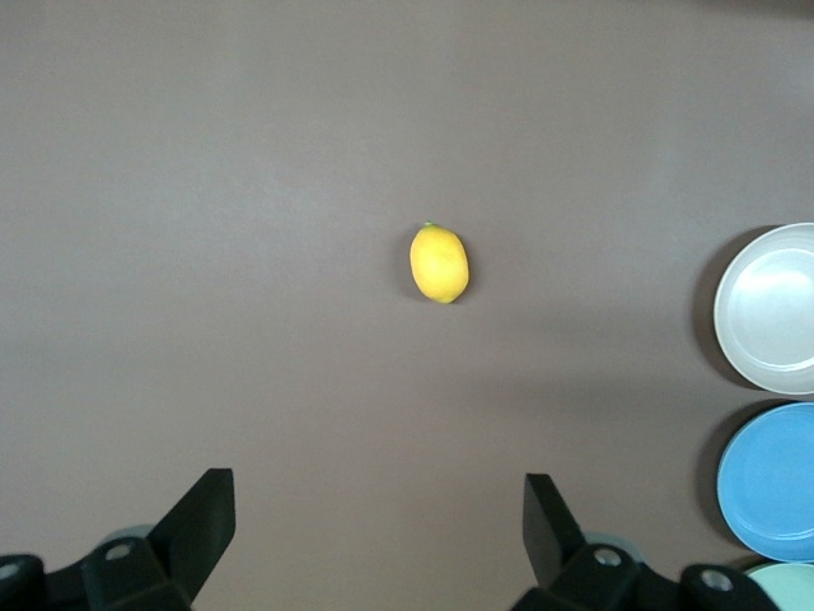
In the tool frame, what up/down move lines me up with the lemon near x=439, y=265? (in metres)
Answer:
Go 0.079 metres up.
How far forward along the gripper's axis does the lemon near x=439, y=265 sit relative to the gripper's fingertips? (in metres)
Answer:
Approx. 0.375 metres.
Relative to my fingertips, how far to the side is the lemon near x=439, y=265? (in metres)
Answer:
0.040 metres to the right or so.
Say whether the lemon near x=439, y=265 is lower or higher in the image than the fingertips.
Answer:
The lemon near x=439, y=265 is higher in the image.
